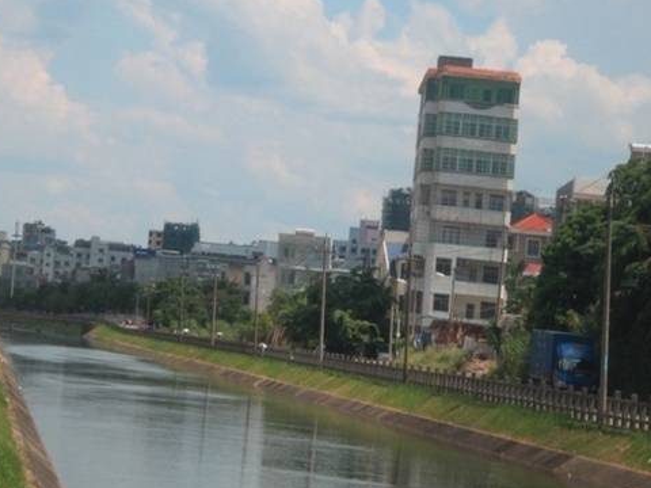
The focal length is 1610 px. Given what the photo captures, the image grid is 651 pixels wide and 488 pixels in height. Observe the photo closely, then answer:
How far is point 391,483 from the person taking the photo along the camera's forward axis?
42086 millimetres

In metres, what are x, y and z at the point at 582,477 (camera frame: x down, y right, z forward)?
(6.61, 7.25, 46.07)

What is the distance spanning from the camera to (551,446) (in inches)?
2032

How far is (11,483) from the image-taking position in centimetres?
2404

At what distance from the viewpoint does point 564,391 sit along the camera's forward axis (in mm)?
56060

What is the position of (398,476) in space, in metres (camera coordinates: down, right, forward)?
(6.36, 1.98, 44.29)

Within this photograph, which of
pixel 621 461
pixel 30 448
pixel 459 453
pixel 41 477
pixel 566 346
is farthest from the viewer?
pixel 566 346

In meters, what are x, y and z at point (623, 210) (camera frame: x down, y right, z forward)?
(-1.42, 12.64, 69.24)

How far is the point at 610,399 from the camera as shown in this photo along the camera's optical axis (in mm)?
51625

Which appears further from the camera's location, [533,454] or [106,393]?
[106,393]

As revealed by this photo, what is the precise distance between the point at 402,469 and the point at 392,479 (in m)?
3.56

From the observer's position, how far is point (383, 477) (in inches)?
1711

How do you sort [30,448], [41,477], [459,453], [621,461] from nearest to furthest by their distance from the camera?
[41,477], [30,448], [621,461], [459,453]

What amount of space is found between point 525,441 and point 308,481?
15.4 metres

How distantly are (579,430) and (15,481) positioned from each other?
2939cm

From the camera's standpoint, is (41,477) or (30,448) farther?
(30,448)

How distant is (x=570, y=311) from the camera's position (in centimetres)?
7378

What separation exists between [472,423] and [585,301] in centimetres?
1502

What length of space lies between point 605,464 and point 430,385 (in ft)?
88.7

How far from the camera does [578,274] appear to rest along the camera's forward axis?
73904 millimetres

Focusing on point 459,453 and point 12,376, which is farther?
point 12,376

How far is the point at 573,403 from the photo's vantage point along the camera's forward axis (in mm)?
54247

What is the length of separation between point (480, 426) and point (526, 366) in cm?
1433
